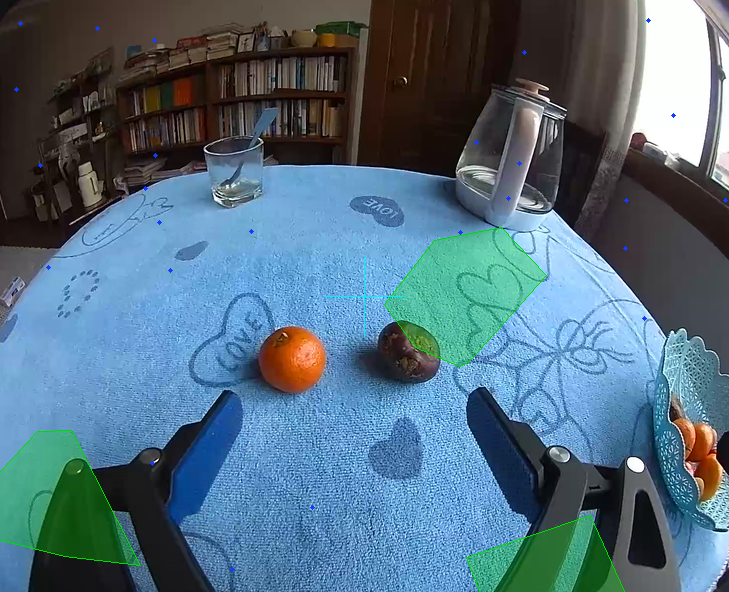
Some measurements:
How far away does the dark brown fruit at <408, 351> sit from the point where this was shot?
172 mm
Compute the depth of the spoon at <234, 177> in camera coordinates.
325 mm
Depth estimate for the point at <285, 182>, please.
397 mm
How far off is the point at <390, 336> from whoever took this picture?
178 mm
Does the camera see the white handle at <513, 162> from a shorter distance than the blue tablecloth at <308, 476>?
No
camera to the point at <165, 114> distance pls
1396 mm
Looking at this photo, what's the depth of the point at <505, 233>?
355 mm
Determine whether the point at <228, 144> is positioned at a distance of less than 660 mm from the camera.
Yes
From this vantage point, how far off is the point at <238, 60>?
1202 mm
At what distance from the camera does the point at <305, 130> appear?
1488 mm
